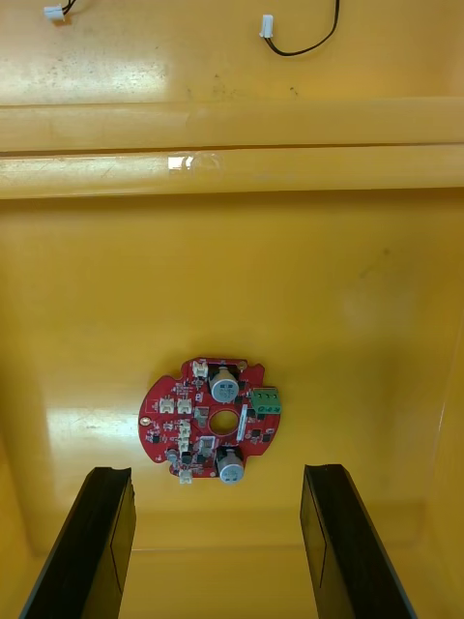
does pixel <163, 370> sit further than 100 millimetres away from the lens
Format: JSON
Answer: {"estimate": true}
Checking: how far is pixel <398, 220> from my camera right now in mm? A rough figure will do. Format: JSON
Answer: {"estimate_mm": 210}
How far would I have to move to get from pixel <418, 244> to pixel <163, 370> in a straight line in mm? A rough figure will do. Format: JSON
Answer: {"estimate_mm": 169}
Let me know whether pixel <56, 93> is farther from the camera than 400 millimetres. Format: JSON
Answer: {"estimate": false}
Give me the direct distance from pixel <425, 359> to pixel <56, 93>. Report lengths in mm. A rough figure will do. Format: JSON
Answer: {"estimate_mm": 260}
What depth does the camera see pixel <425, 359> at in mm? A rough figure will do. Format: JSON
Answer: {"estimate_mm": 240}
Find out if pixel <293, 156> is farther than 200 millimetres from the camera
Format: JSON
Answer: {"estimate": false}
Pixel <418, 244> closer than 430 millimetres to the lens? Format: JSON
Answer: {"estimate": true}
